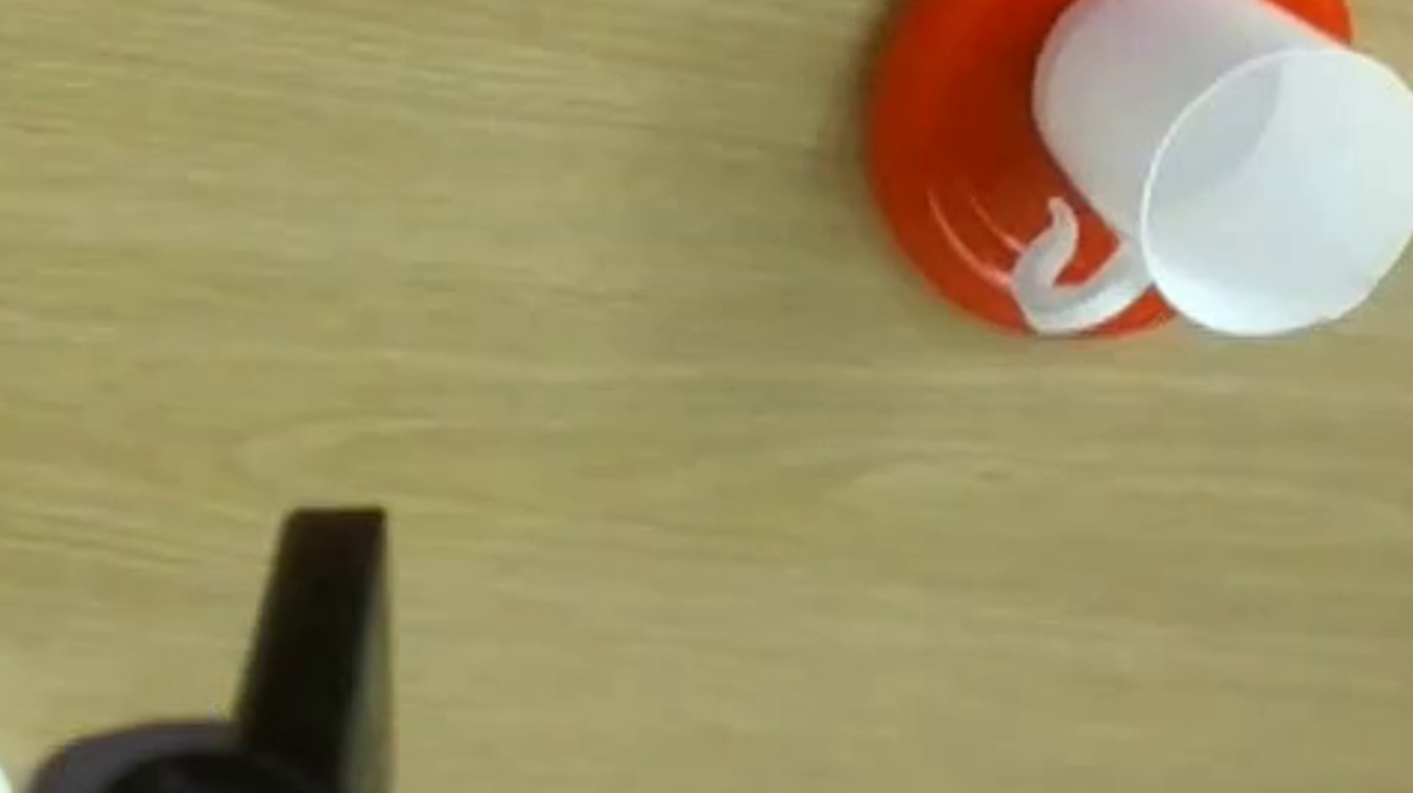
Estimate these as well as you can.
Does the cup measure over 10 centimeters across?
Nope

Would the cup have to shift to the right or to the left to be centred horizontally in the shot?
left

